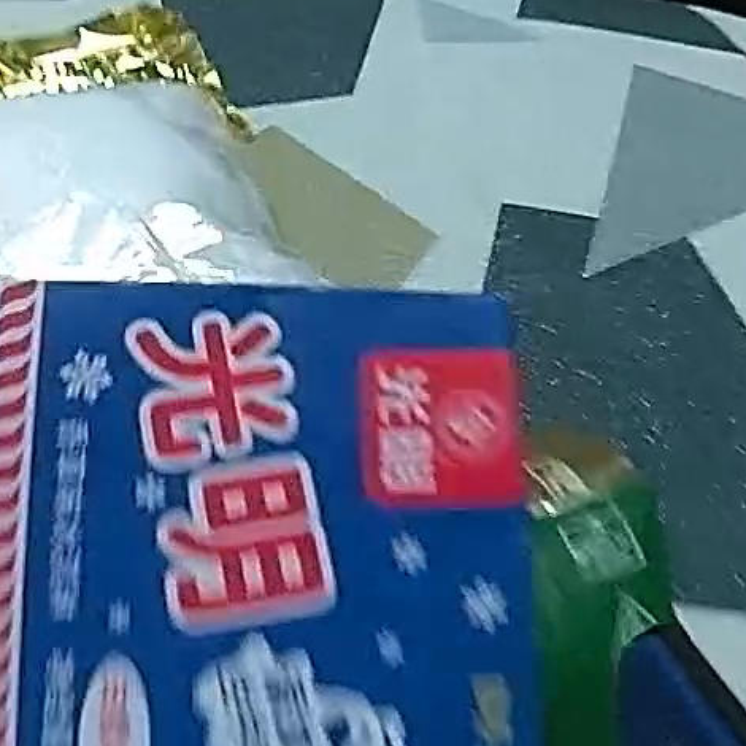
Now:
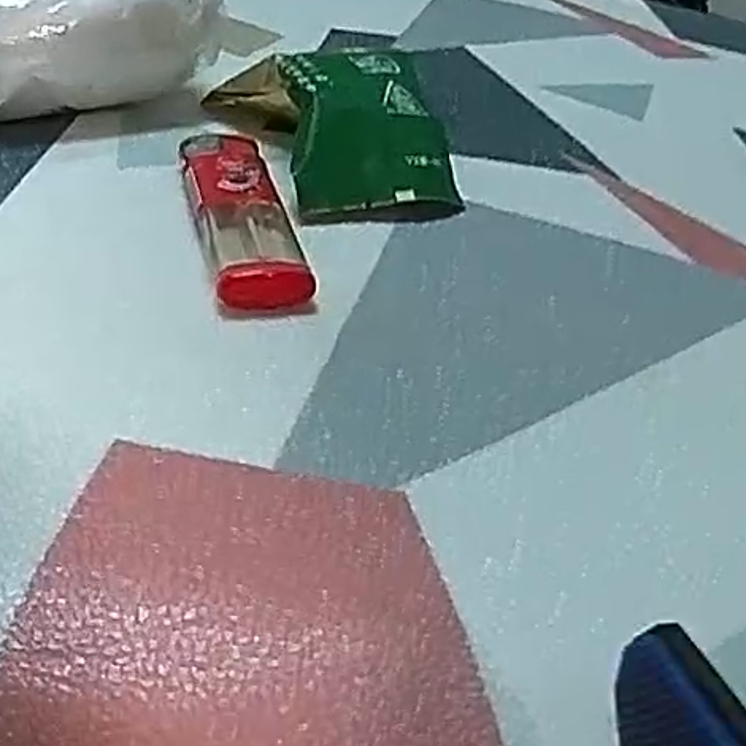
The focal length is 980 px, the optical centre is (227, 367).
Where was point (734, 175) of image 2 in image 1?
out of view
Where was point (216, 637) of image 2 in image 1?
out of view
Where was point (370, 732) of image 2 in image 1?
out of view
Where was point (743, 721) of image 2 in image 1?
on the gripper
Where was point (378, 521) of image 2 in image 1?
out of view
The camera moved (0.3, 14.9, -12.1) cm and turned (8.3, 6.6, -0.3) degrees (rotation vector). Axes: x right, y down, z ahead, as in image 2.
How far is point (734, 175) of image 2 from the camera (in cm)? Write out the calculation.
Match in image 1: out of view, so can't triangulate
Estimated depth ≈ 31.9 cm
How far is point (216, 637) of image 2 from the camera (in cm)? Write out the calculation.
Match in image 1: out of view, so can't triangulate
Estimated depth ≈ 15.0 cm
